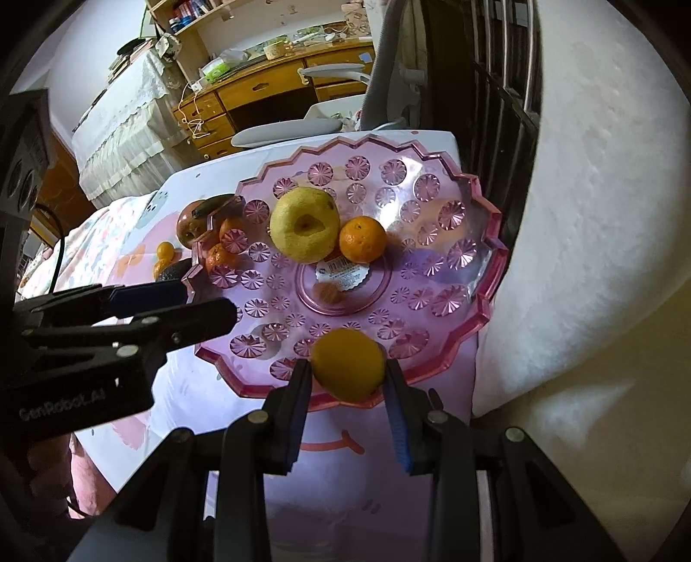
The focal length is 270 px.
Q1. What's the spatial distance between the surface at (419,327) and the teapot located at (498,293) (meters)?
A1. Can't see any teapot

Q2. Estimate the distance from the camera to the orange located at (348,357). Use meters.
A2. 0.104 metres

